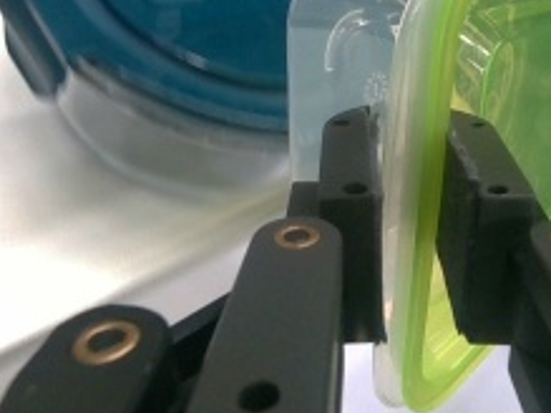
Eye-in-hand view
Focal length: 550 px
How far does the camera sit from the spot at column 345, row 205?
8.1 cm

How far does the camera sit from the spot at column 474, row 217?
7.8 cm

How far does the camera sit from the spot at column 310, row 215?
8.8 cm

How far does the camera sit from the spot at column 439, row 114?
9.2 cm

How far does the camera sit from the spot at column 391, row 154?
9.6 cm

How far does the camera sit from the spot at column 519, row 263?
7.5 cm

